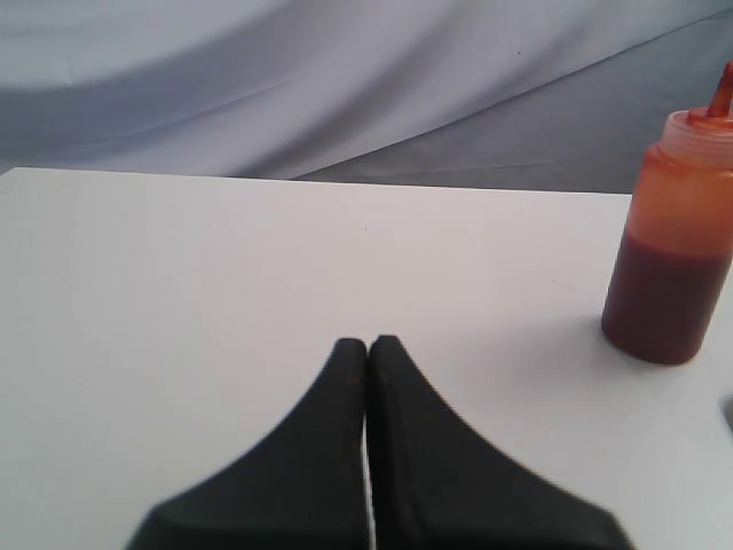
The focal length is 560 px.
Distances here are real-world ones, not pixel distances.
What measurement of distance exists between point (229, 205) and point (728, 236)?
48.2 centimetres

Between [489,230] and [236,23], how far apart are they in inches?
24.10

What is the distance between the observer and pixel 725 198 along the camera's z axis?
1.160ft

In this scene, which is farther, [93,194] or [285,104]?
[285,104]

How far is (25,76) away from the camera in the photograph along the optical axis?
88.0cm

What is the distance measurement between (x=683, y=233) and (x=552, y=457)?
0.552 feet

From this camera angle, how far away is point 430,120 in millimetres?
1127

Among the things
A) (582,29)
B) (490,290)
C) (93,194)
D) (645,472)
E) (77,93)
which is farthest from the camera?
(582,29)

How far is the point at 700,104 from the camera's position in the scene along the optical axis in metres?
1.210

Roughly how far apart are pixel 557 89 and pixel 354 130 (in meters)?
0.417

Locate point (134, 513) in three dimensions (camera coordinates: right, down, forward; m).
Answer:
(-0.124, 0.143, 0.307)

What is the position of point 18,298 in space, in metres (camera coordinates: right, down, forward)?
(-0.295, 0.042, 0.487)

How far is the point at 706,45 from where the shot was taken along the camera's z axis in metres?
1.152

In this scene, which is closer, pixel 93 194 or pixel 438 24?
pixel 93 194

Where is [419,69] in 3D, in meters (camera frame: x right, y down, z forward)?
(0.105, -0.340, 1.070)

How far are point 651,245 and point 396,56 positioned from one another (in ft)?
2.499

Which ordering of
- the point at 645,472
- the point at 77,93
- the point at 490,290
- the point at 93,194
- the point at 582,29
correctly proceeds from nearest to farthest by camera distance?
the point at 645,472 < the point at 490,290 < the point at 93,194 < the point at 77,93 < the point at 582,29

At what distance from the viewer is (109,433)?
356mm

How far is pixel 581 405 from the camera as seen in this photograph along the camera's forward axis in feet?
1.237

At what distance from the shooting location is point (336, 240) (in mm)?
576

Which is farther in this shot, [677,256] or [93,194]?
[93,194]

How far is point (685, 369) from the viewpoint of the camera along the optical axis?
0.407 meters

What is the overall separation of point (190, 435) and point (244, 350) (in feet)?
0.275
